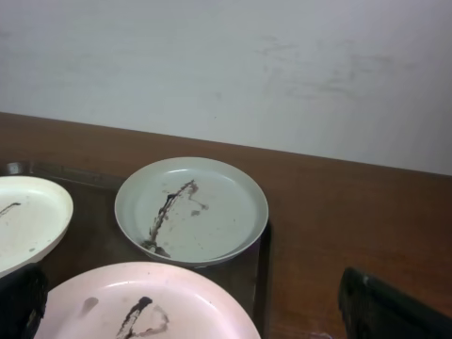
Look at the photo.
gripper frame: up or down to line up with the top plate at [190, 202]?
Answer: It's down in the gripper's frame.
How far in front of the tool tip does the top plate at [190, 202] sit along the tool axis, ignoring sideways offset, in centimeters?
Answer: Approximately 28.0 cm.
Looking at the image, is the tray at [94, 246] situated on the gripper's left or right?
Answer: left
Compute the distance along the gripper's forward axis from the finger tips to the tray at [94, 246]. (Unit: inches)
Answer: The tray at [94, 246] is 8.0 in ahead.
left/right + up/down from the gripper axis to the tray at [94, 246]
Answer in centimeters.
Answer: It's 11.0 cm left and 15.0 cm down in the gripper's frame.
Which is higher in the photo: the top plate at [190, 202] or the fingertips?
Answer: In the photo, the top plate at [190, 202] appears higher than the fingertips.
